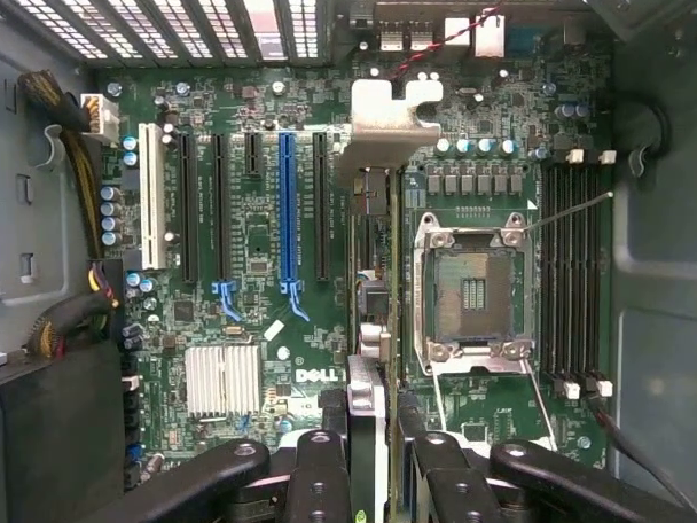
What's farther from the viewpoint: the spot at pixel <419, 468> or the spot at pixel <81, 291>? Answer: The spot at pixel <81, 291> lies farther out.
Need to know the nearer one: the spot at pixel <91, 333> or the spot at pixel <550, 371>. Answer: The nearer one is the spot at pixel <91, 333>.
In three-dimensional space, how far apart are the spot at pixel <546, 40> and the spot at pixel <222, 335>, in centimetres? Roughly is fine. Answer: Approximately 27 cm.
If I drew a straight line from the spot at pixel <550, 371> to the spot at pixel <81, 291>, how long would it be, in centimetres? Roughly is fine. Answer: Approximately 29 cm.
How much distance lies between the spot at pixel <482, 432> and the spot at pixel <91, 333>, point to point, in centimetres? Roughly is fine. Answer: It's about 24 cm.
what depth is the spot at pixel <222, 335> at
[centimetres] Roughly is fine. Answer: Roughly 28 cm.
